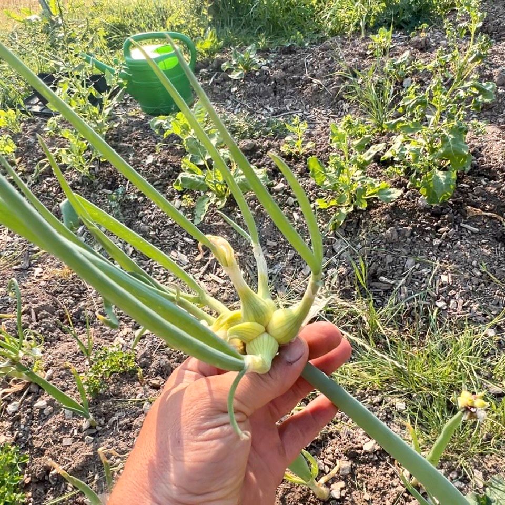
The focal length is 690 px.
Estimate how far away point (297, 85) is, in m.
2.504
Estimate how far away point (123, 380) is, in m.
1.751
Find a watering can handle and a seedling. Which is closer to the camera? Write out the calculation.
Watering can handle: pixel (162, 37), depth ~ 227.1 cm
Seedling: pixel (349, 172), depth ~ 189.7 cm
Compare the depths: 189.7 < 227.1
Closer to the camera: seedling
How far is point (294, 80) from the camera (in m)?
2.516
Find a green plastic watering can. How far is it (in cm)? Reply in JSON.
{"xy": [145, 74], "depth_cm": 238.4}
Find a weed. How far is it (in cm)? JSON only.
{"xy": [202, 162], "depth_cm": 208.5}
